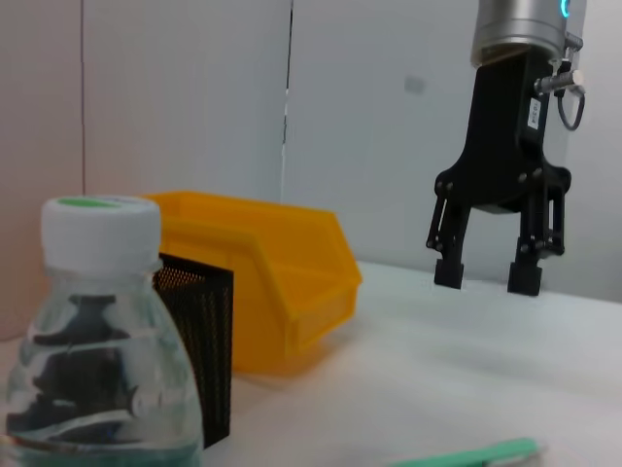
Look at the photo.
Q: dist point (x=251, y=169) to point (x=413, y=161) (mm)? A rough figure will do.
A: 229 millimeters
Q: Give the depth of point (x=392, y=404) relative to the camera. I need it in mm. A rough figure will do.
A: 442 millimeters
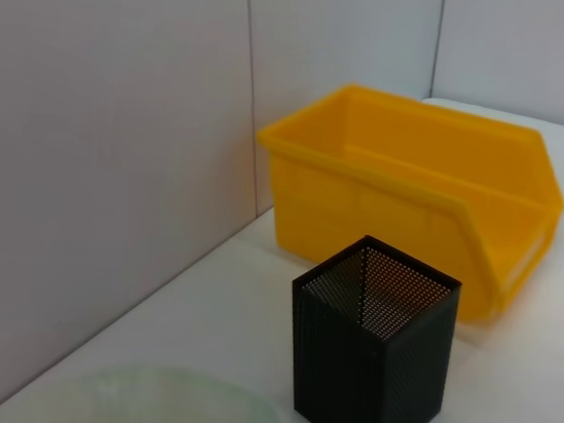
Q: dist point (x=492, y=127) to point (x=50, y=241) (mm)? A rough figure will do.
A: 356 millimeters
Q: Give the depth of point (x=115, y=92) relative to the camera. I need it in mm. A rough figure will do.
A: 425 millimeters
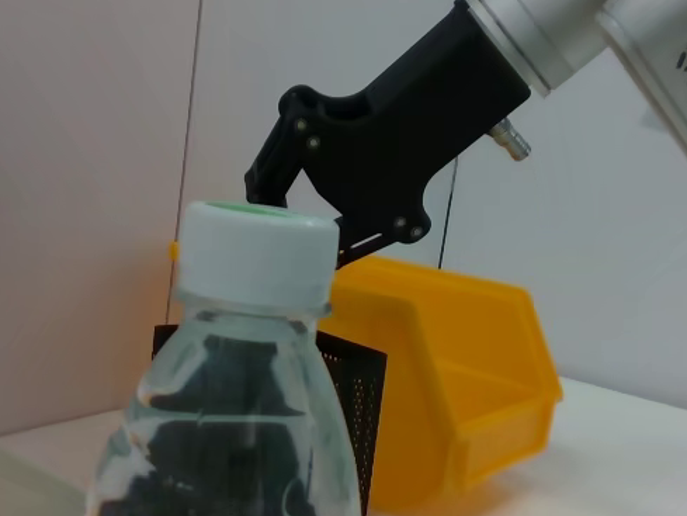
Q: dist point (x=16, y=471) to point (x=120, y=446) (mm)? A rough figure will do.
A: 190 millimeters
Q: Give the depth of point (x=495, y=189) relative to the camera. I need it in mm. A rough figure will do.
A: 880 millimeters
